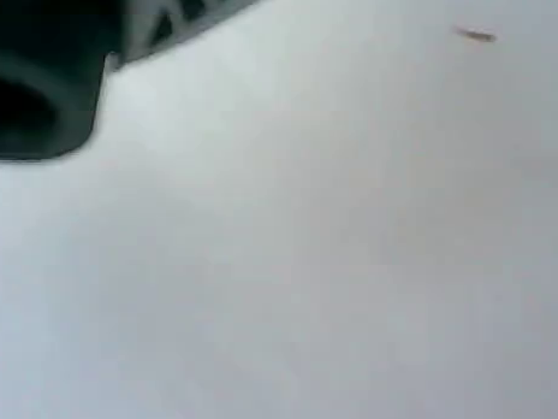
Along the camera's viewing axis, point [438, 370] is 7.9 in out.
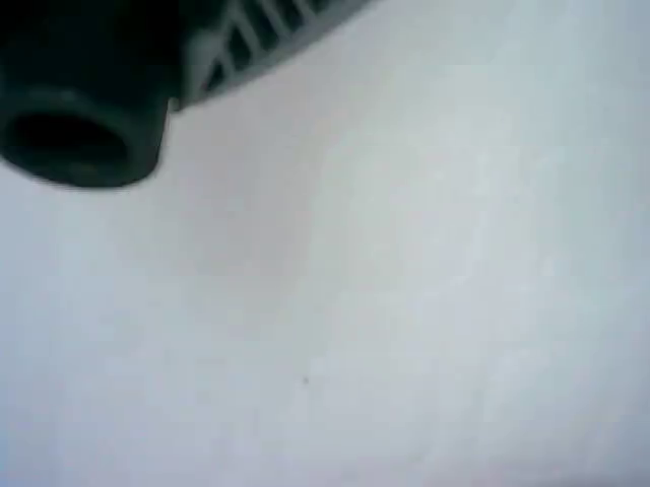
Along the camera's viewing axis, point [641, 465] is 8.0 in out.
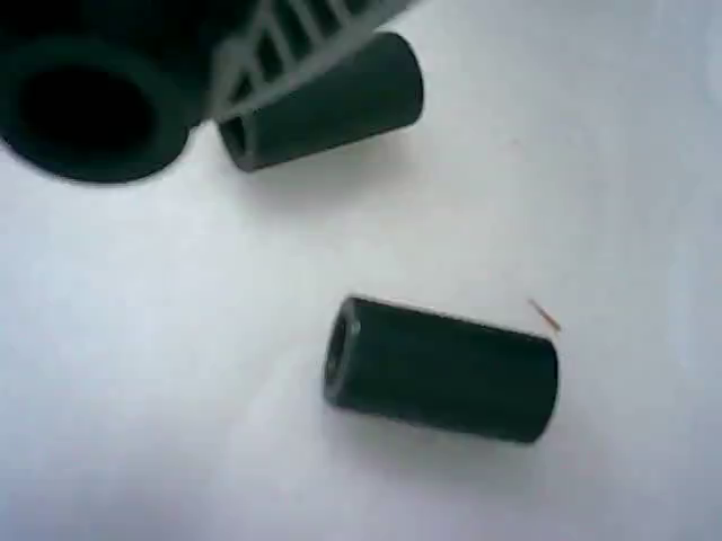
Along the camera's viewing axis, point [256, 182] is 7.8 in out.
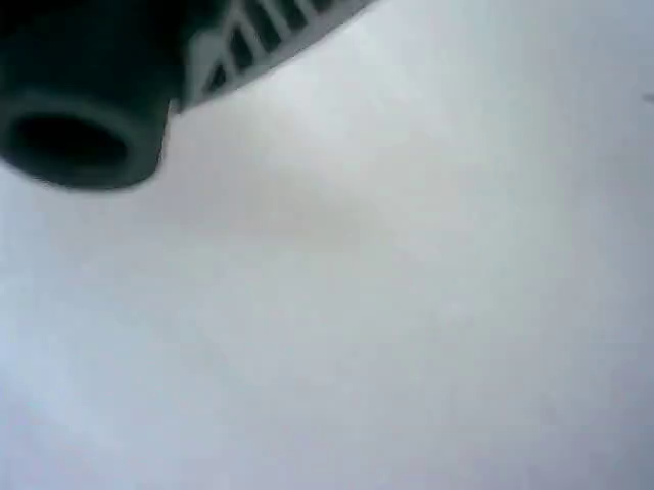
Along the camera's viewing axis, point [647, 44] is 4.8 in out.
